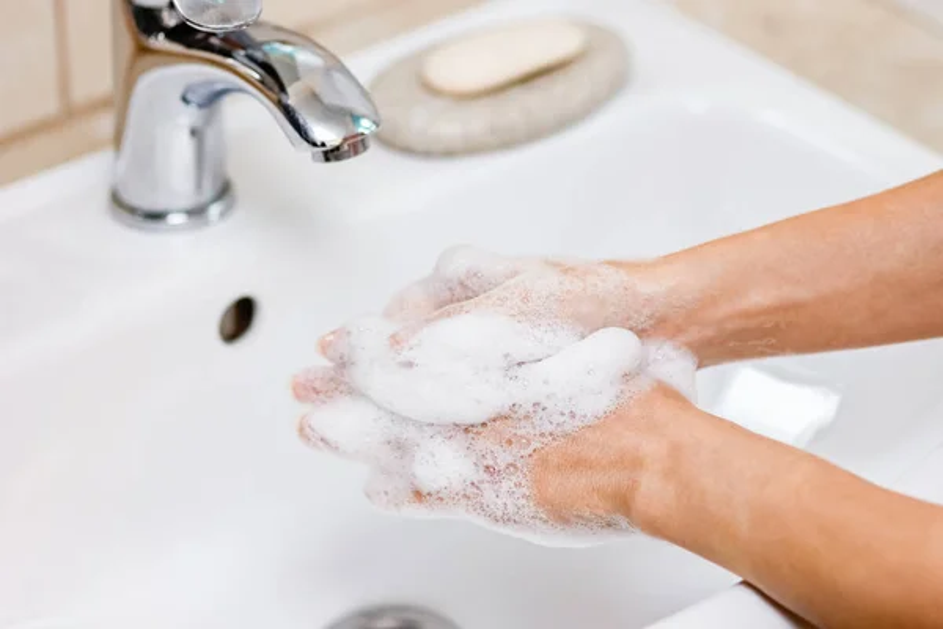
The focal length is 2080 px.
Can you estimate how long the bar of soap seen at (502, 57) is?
The longest measurement of the bar of soap seen at (502, 57) is around 8.3cm.
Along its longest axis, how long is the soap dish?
The longest measurement of the soap dish is around 12.2cm.
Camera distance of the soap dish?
Looking through the camera, the soap dish is about 101.3cm away.
